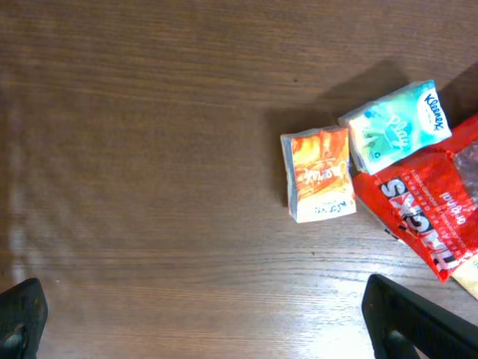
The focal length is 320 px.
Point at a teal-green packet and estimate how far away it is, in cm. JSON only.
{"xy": [397, 124], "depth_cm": 26.1}
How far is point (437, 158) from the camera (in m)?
0.268
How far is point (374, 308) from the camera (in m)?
0.089
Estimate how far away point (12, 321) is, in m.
0.079
